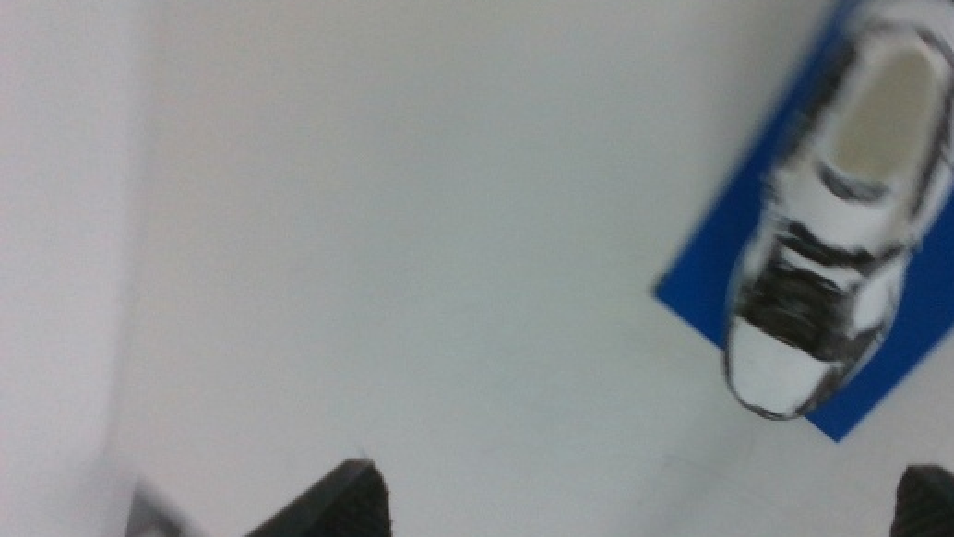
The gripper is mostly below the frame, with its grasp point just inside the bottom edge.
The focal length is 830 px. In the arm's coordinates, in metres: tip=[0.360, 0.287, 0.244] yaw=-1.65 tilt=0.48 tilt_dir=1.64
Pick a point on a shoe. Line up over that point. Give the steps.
Shoe: at (788, 270)
Where the gripper would land: (850, 227)
Offset right in the picture ≈ -0.018 m
Offset up in the picture ≈ -0.017 m
Picture right, in the arm's axes = (cos(yaw), sin(yaw)) = (cos(-1.65), sin(-1.65)) = (-0.079, -0.997)
Picture up, in the arm's axes = (-sin(yaw), cos(yaw)) = (0.997, -0.079)
Move = offset right · picture right + offset up · picture up = -0.018 · (-0.079, -0.997) + (-0.017) · (0.997, -0.079) = (-0.016, 0.019) m
Target = tip + move = (0.360, 0.287) + (-0.016, 0.019) = (0.344, 0.306) m
Length of the move = √((-0.016)² + 0.019²) = 0.025 m
Lined up to begin with (within 0.02 m)? 0.025 ≥ 0.02, so no
